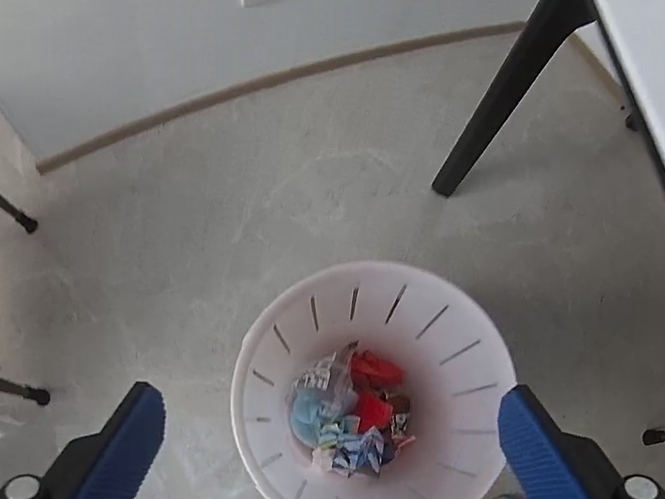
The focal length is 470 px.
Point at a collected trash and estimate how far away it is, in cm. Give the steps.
Position in the image: (349, 407)
Edges: (305, 444), (404, 382)
Span in pixels = √((404 - 305)² + (444 - 382)²) = 117 px
Actual span ≈ 15.3 cm
Depth = focal length × actual span / span in pixels = 470 × 15.3 / 117 = 61.5 cm
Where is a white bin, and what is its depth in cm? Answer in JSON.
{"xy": [400, 314], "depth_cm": 51.0}
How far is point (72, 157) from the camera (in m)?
1.054
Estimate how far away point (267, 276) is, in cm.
99.1
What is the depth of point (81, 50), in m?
0.804
